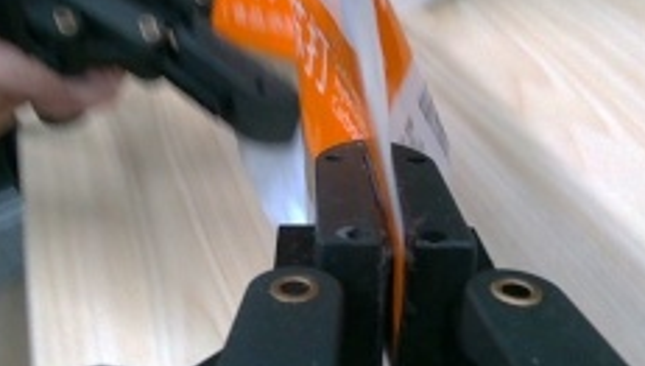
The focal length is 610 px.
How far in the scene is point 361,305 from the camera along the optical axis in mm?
76

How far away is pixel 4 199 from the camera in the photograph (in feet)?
4.25

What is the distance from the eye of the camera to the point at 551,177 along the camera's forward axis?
0.25m

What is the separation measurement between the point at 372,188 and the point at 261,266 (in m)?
0.17

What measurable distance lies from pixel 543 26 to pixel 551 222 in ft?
0.40

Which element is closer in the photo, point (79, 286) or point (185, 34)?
point (185, 34)

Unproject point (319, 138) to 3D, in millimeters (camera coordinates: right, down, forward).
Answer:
(-1, -9, 120)

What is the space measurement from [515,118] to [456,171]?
40mm

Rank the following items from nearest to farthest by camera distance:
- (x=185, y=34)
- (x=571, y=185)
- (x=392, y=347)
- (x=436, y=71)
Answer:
1. (x=392, y=347)
2. (x=185, y=34)
3. (x=571, y=185)
4. (x=436, y=71)

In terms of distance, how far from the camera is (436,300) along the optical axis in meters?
0.07

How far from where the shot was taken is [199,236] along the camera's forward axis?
276 mm

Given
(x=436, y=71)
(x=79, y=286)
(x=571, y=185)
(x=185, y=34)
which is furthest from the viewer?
(x=436, y=71)

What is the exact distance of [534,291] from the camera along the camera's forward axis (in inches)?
2.70

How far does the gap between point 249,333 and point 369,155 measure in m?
0.04

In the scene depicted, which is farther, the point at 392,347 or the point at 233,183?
the point at 233,183

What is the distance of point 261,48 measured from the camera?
0.557 feet

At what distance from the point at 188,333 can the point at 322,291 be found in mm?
191

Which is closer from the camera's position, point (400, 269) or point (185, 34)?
point (400, 269)

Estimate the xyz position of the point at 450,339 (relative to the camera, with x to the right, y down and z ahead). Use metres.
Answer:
(0.016, 0.019, 0.076)

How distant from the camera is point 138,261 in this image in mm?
274

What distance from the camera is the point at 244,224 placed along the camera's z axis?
274mm

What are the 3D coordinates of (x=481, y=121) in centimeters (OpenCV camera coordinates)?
(7.4, -2.9, 28.2)

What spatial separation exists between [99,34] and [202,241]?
0.12m
